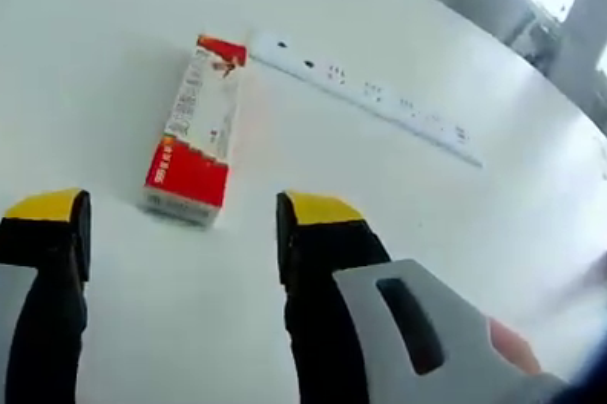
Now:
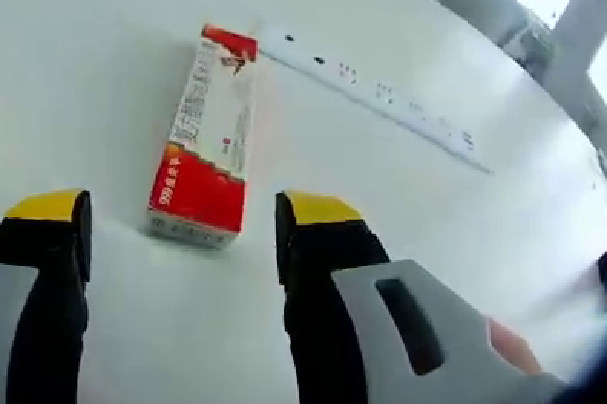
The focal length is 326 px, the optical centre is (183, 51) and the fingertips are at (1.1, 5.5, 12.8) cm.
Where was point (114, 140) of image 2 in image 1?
[119, 136]
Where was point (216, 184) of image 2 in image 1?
[204, 167]
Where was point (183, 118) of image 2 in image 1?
[176, 115]
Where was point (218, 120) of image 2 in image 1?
[207, 115]
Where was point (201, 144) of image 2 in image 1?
[191, 135]
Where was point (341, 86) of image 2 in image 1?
[329, 87]
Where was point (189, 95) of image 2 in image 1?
[182, 96]
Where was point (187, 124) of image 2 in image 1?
[180, 119]
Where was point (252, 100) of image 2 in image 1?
[238, 99]
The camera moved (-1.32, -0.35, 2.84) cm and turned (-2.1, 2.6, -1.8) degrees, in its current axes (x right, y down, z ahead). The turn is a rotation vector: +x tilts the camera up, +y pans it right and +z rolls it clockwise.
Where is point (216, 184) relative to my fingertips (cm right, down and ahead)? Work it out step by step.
Same point in image 1: (204, 167)
Lens distortion: too large to triangulate
Depth by eye ≈ 12.9 cm
Right of the camera ≈ 1.4 cm
Down from the camera ≈ 5.6 cm
From the fingertips = (right, down, depth) - fingertips = (1.4, 5.6, 12.9) - (1.1, 5.5, 12.8) = (0.3, 0.1, 0.1) cm
If I closed now, would that point be between the fingertips? yes
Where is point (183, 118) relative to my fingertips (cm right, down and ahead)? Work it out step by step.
Same point in image 1: (176, 115)
Lens distortion: small
Corrected for the turn = (176, 115) rotated by (2.1, -2.6, 1.8) degrees = (159, 102)
Parallax in x = 159 - 183 = -24 px
Pixels from centre = 159 - 183 = -24 px
Depth = (focal length * move right - pixels from centre * move ahead) / parallax = (326 * (-1.32) - (-24) * 2.84) / (-24) = (-430.32 - (-68.16)) / (-24) = -362.16 / (-24) = 15.1 cm
Right of the camera = (x - centre x) * depth / focal length = (183 - 183) * 15.1 / 326 = 0.0 cm
Down from the camera = (y - centre y) * depth / focal length = (118 - 51) * 15.1 / 326 = 3.1 cm
From the fingertips = (right, down, depth) - fingertips = (0.0, 3.1, 15.1) - (1.1, 5.5, 12.8) = (-1.1, -2.4, 2.3) cm
If I closed now, would that point be between the fingertips? no
